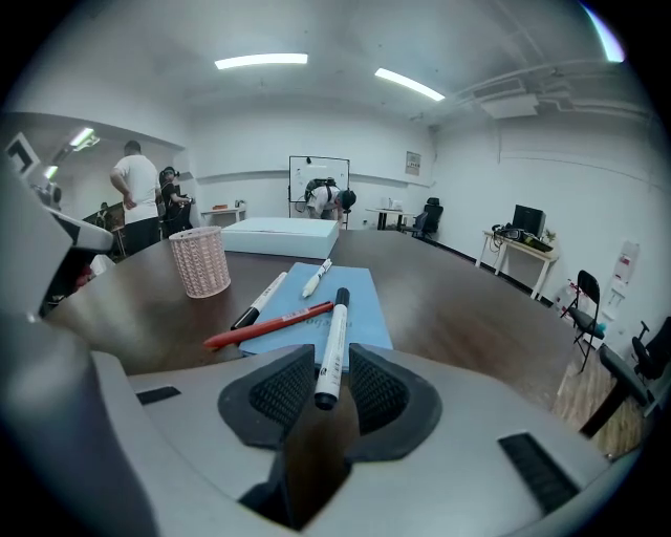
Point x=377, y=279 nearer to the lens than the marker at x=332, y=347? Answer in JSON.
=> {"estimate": false}
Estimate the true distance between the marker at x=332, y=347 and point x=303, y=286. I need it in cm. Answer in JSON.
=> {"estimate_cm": 13.3}
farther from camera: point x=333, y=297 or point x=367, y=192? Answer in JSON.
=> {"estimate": "point x=367, y=192"}
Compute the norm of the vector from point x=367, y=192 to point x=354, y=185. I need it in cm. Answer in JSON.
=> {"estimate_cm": 33.8}
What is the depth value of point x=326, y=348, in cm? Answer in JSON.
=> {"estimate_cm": 12.0}
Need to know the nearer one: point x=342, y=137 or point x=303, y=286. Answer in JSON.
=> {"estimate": "point x=303, y=286"}
